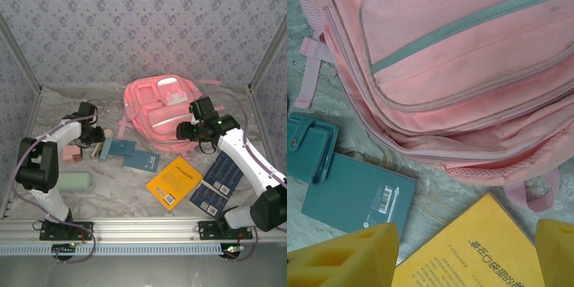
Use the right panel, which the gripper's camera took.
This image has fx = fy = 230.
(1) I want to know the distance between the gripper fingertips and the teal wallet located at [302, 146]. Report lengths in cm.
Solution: 29.8 centimetres.
